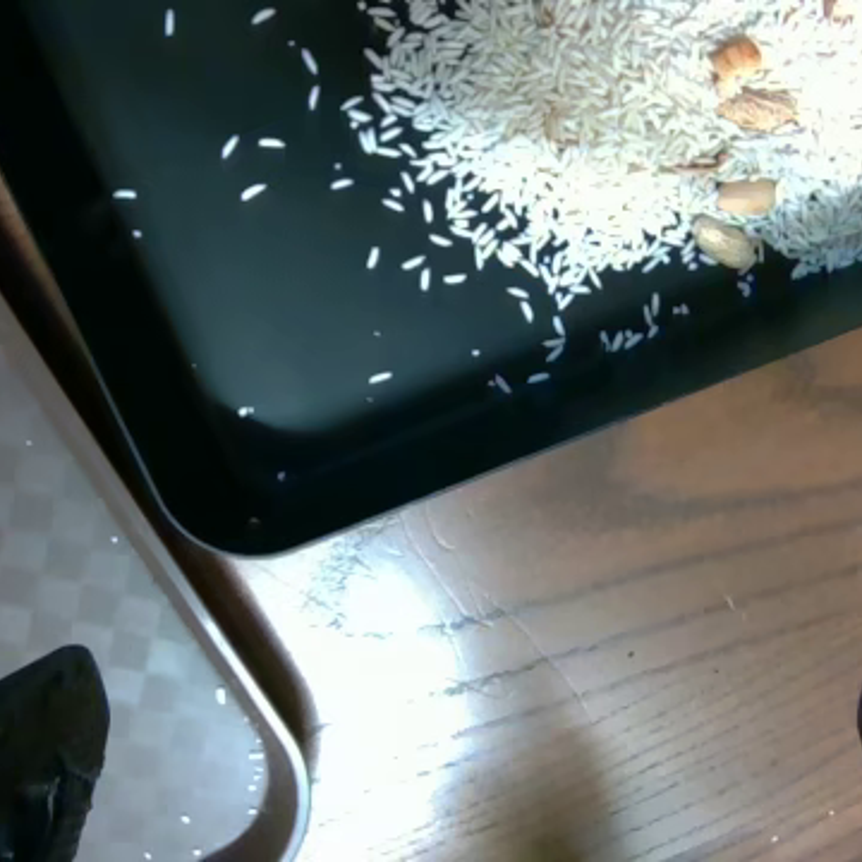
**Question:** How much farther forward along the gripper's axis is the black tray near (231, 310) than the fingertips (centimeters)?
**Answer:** In the pointing direction, the distance still to close between the jaws and the black tray near (231, 310) is 14.8 centimeters.

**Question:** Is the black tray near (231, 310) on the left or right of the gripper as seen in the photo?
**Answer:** Relative to the end effector, the black tray near (231, 310) falls on the left.

